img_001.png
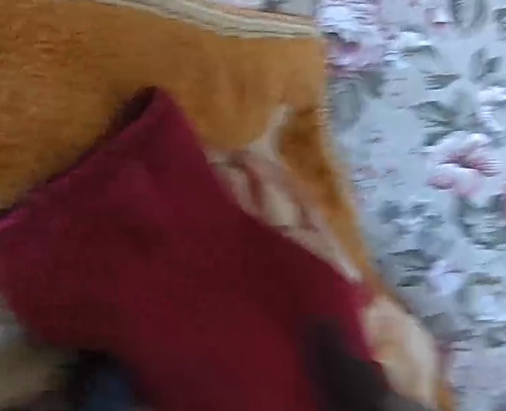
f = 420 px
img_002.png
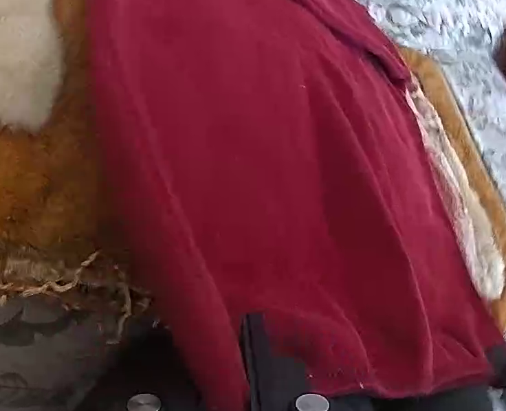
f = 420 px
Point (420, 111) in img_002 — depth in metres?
0.553
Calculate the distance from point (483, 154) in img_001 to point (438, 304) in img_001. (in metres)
0.147
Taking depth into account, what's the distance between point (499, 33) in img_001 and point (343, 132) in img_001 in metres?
0.186
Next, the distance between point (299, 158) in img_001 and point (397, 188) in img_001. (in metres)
0.100
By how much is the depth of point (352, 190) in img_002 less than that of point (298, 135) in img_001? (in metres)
0.108
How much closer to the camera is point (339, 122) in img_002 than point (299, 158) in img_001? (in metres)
0.085
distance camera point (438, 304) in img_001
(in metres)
0.375
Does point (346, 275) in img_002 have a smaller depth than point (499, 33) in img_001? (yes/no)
Yes.
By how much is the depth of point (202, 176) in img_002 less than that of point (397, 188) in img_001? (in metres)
0.200
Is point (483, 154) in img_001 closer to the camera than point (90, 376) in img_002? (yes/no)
No.
